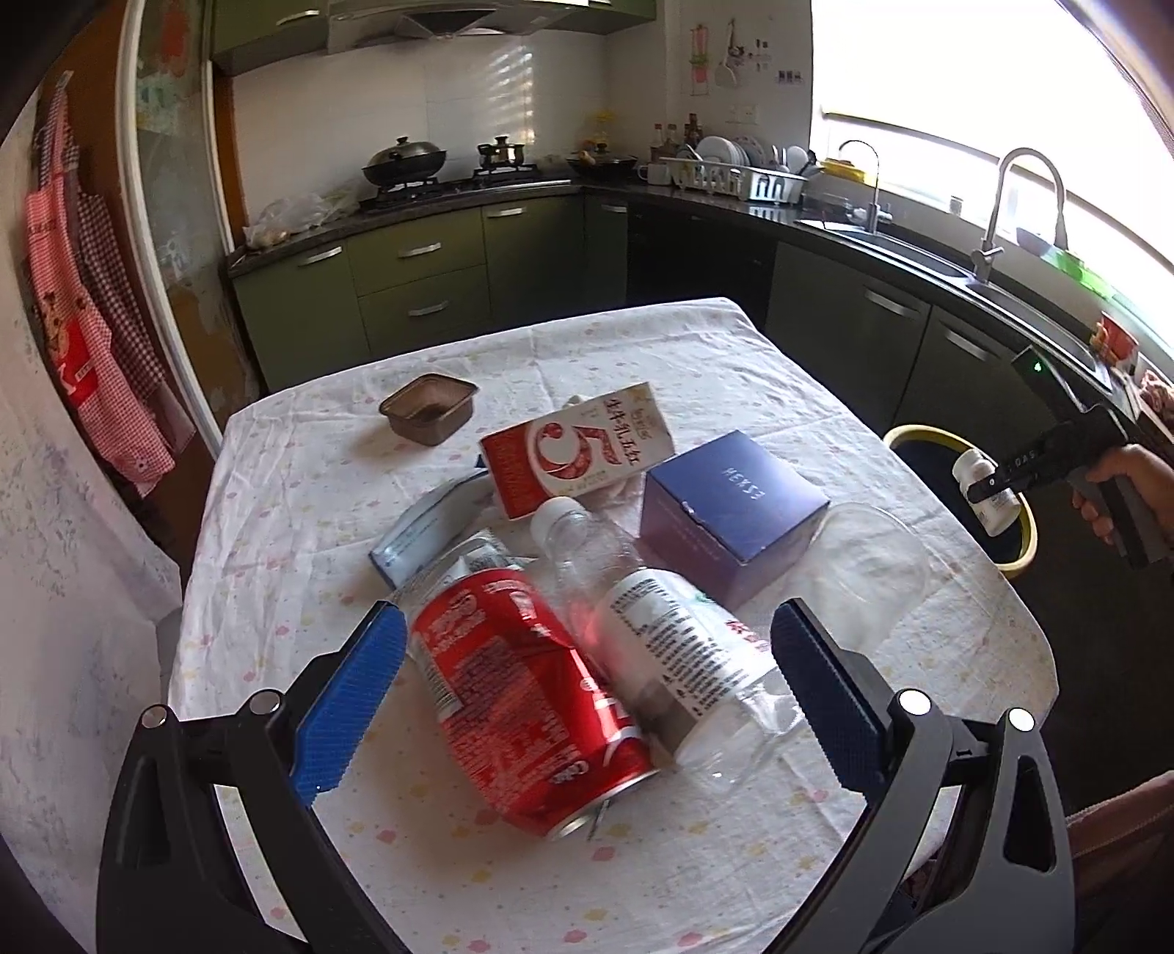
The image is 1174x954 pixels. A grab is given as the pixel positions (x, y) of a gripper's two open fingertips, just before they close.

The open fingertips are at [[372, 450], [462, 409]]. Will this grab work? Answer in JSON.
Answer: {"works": false, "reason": "finger_hits_object"}

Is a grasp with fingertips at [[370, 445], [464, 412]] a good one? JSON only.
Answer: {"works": false, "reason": "finger_hits_object"}

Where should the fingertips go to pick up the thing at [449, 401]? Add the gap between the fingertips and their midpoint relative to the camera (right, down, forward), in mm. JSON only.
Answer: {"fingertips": [[382, 420], [459, 438]], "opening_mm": 86, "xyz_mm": [-137, -46, 359]}

